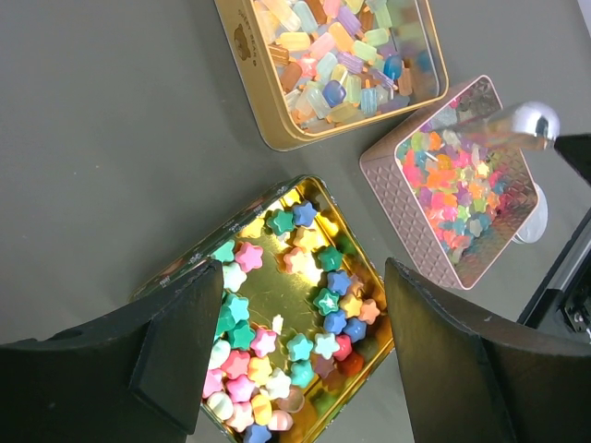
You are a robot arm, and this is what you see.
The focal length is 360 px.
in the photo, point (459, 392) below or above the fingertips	below
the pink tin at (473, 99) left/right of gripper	right
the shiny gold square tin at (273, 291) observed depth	313 mm
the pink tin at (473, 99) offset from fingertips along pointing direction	293 mm
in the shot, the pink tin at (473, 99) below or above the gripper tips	above
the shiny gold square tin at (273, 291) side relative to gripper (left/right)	left
